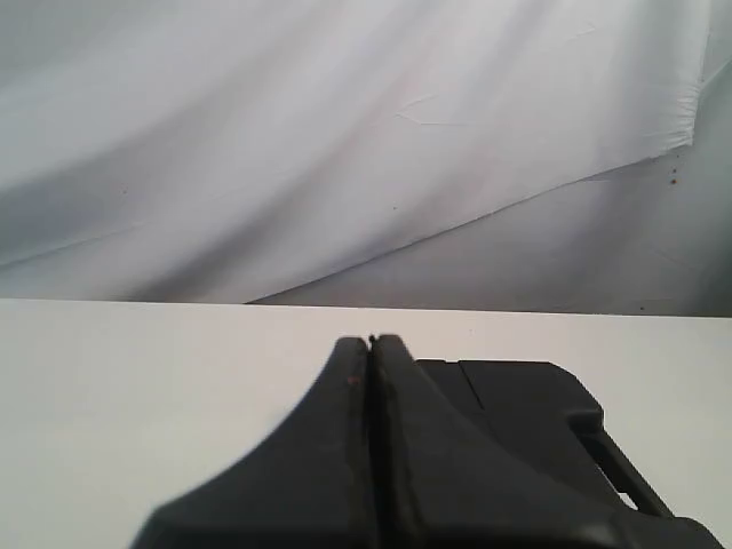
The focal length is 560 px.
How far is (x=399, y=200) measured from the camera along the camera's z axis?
0.940m

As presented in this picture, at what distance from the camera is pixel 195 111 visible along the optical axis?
0.859 m

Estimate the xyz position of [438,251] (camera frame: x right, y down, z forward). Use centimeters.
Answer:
(13.1, 0.3, 98.4)

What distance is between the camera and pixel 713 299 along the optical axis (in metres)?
1.078

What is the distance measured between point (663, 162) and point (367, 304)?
1.850ft

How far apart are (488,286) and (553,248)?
0.131 m

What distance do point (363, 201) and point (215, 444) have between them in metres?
0.545

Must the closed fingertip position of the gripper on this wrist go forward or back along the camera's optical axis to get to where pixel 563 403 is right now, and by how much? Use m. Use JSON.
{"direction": "forward", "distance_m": 0.326}

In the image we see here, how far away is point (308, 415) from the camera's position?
0.083m

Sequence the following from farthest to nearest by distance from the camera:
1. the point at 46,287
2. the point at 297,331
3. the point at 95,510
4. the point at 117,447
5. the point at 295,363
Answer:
the point at 46,287 > the point at 297,331 > the point at 295,363 > the point at 117,447 > the point at 95,510

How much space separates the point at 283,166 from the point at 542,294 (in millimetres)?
528

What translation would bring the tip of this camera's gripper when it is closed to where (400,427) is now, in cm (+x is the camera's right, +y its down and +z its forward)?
(0.4, -0.7, -3.9)

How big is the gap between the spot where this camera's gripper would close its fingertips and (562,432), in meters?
0.337

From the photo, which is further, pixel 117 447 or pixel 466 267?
pixel 466 267

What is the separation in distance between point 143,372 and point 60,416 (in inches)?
3.32

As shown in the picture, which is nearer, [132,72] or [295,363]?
[295,363]

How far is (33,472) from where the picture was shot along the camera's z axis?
41.3 cm

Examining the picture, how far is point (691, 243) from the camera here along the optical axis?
1.031 metres

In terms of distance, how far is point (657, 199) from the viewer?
995 mm

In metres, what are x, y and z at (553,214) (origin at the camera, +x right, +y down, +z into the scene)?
(0.330, -0.061, 0.987)

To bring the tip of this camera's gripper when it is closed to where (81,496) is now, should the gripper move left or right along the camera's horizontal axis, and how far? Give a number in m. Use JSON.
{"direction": "left", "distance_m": 0.197}

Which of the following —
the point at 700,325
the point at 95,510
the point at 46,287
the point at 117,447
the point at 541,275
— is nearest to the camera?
the point at 95,510

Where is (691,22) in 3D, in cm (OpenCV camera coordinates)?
(50.4, -34.9, 87.5)

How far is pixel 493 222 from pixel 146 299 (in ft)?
1.968

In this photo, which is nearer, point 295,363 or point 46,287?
point 295,363

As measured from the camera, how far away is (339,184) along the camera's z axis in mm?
917

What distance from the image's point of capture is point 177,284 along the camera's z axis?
36.80 inches
